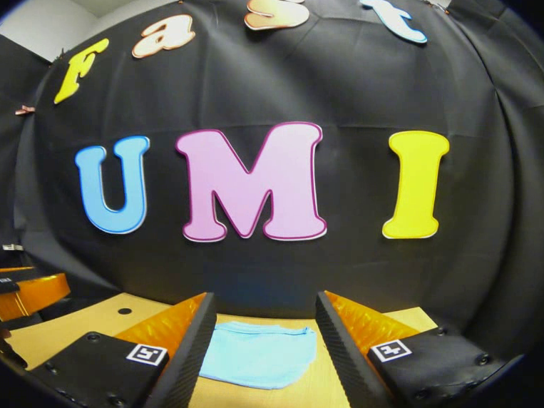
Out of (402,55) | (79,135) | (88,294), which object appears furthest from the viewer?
(88,294)

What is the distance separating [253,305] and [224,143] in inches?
20.19

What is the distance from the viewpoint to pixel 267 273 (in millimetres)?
564

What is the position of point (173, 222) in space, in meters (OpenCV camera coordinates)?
(-0.258, 0.059, 0.559)

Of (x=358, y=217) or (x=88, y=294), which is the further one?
(x=88, y=294)

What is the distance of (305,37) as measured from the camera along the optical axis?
459mm

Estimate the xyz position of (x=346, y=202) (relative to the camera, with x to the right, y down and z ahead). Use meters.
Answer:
(0.172, -0.002, 0.508)

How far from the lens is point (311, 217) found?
0.52m

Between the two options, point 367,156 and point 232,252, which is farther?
point 232,252

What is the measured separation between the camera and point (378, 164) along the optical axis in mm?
485

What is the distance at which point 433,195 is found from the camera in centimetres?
47.1

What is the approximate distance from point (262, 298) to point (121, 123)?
718 millimetres

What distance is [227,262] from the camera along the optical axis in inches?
22.37

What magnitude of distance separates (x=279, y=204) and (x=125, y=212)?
0.44 metres

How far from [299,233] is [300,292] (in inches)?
7.73

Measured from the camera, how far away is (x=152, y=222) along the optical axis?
56.6 cm

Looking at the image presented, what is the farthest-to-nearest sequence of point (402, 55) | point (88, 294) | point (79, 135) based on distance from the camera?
point (88, 294) → point (79, 135) → point (402, 55)

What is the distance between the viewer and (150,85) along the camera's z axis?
51.8 centimetres

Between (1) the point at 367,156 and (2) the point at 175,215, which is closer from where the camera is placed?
(1) the point at 367,156

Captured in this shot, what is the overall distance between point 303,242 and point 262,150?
10.32 inches

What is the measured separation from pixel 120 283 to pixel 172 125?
0.64 m

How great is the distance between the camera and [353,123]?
0.48m

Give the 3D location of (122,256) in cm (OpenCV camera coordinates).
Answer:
(-47.3, 19.8, 60.0)
